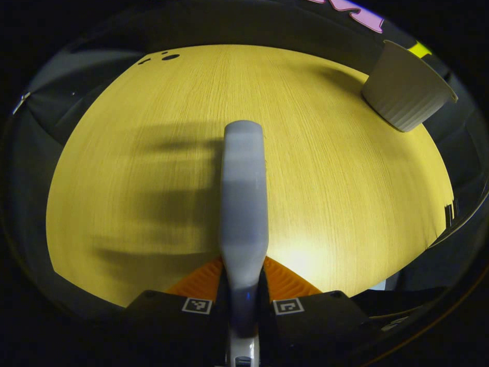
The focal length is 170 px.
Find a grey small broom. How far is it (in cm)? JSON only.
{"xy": [243, 191], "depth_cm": 11.2}
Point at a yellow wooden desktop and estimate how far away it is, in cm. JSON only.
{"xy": [338, 201], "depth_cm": 17.0}
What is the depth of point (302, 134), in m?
0.195
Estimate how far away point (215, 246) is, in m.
0.146
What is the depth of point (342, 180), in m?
0.179
